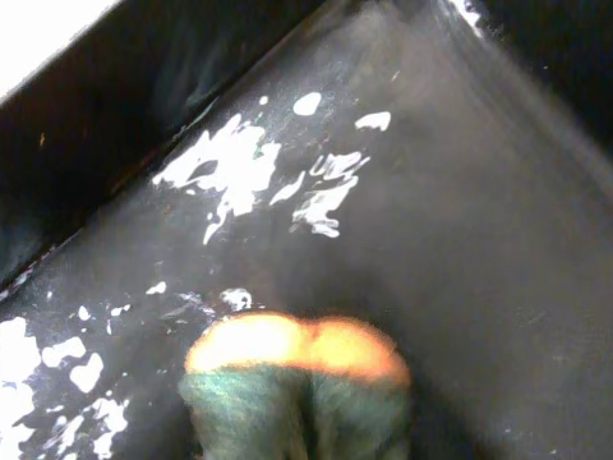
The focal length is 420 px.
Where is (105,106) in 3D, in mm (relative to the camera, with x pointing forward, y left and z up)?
(80, 39, 24)

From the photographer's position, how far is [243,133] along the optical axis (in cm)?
10.5

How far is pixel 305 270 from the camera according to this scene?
0.10 metres

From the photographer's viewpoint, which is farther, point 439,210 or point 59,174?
point 439,210

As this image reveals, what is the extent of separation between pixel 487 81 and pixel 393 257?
53 mm

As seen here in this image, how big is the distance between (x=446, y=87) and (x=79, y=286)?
0.11 meters

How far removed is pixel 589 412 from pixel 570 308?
0.03m

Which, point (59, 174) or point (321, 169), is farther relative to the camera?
point (321, 169)

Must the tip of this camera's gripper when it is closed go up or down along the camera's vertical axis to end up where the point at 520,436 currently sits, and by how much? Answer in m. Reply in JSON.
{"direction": "down", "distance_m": 0.018}

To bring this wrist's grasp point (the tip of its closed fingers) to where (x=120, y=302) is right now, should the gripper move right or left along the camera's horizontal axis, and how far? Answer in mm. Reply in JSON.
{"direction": "left", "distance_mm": 45}

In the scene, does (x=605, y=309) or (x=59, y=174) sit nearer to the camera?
(x=59, y=174)

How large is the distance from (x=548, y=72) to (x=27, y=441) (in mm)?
157

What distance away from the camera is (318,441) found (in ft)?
0.24

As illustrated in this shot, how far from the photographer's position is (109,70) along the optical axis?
0.07m

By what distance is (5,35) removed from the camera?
0.345 feet

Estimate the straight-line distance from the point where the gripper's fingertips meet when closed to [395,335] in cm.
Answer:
2.5

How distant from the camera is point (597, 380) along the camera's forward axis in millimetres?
105

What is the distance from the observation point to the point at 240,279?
0.10 metres

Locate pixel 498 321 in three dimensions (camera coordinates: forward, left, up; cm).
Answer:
(10.5, -4.9, -2.3)

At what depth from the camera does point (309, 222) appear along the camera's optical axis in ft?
0.34

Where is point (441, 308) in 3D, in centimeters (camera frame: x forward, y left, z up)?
(10.3, -3.4, -2.0)

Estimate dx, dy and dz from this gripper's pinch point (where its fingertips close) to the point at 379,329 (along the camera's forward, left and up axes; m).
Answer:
(0.006, -0.018, 0.010)

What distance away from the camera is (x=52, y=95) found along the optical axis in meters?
0.07

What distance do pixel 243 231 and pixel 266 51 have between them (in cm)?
4.6

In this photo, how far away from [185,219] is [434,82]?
2.86 inches
